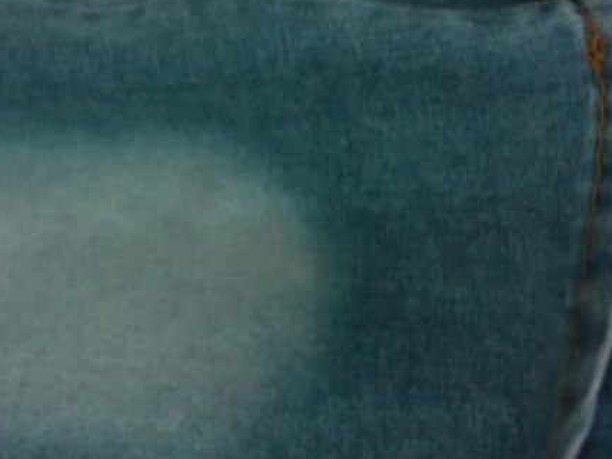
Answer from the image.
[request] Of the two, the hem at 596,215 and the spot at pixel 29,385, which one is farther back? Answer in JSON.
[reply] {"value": "spot at pixel 29,385"}
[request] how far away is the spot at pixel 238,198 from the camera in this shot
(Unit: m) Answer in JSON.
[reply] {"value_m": 0.248}
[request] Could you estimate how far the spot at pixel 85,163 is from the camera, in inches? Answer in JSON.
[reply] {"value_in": 10.4}
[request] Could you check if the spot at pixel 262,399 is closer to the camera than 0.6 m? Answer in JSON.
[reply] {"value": true}
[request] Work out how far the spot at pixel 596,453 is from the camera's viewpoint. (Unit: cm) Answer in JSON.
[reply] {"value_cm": 20.8}
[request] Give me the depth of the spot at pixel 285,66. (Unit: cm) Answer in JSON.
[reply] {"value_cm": 24.3}
